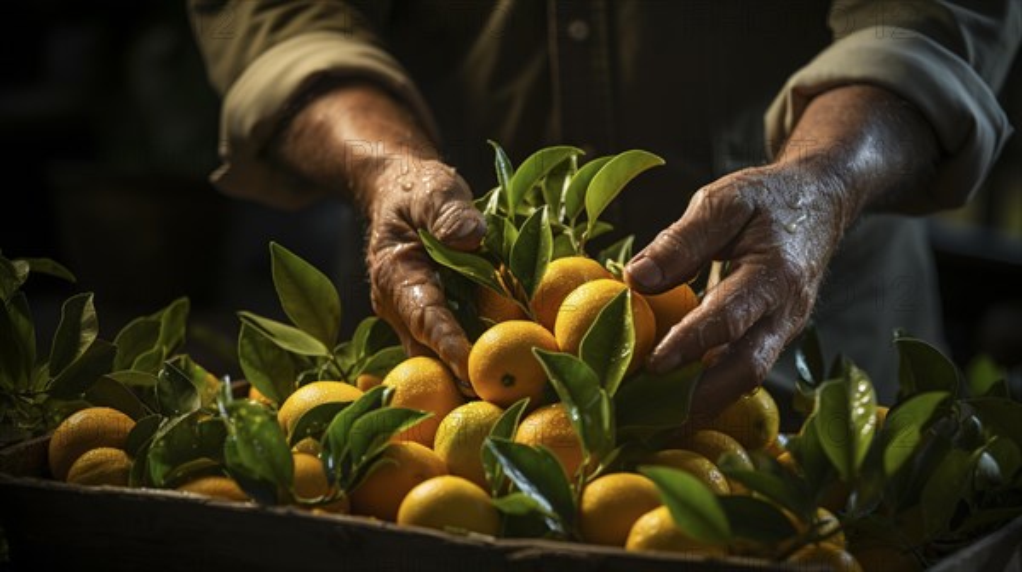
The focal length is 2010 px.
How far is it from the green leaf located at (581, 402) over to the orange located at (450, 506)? 0.11 meters
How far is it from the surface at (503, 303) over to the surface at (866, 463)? 0.31 meters
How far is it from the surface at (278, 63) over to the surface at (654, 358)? 0.69 meters
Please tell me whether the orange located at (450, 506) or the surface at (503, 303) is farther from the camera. the surface at (503, 303)
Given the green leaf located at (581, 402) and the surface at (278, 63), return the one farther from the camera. the surface at (278, 63)
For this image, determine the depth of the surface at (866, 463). 1.27 meters
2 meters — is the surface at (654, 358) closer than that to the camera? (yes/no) yes
